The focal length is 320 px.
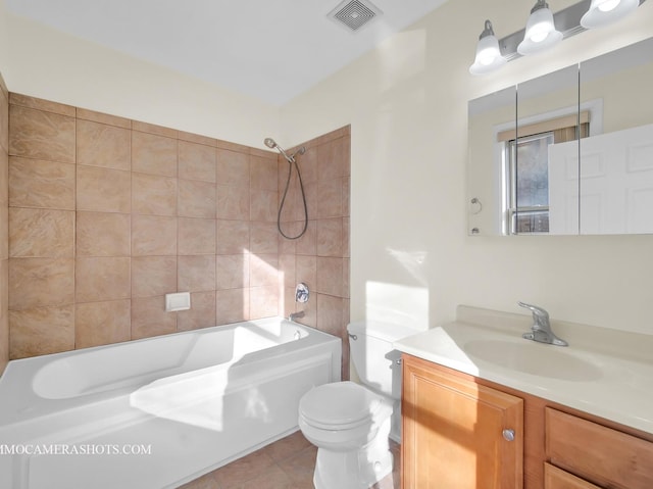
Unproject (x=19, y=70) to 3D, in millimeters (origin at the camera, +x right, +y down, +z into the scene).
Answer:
(-1720, -973, 1794)

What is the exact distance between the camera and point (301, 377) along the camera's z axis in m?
1.98

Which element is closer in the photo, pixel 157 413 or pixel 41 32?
pixel 157 413

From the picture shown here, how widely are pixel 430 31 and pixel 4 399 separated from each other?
2665mm

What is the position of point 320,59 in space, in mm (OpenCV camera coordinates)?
(-38, -1253, 2170)

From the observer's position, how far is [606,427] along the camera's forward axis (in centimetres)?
79

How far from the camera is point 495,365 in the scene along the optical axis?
1.04m

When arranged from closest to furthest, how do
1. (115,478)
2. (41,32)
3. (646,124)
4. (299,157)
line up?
(646,124) → (115,478) → (41,32) → (299,157)

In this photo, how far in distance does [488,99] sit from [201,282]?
217 cm

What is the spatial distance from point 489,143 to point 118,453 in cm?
215

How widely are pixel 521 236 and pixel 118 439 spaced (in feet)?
6.44

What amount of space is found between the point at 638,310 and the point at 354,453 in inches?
51.6

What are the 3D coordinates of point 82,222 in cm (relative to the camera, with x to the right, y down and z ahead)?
(-149, -14, 195)

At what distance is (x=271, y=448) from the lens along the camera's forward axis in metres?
1.88

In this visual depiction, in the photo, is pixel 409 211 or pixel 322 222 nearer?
pixel 409 211

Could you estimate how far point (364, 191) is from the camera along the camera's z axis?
2.11 m

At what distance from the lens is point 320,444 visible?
1421 mm

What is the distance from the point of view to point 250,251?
2697 millimetres

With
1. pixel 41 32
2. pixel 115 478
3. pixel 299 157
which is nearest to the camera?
pixel 115 478

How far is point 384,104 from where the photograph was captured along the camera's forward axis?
1981 millimetres

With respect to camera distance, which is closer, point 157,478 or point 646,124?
point 646,124

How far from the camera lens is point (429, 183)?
174cm

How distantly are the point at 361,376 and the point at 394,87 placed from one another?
1710mm
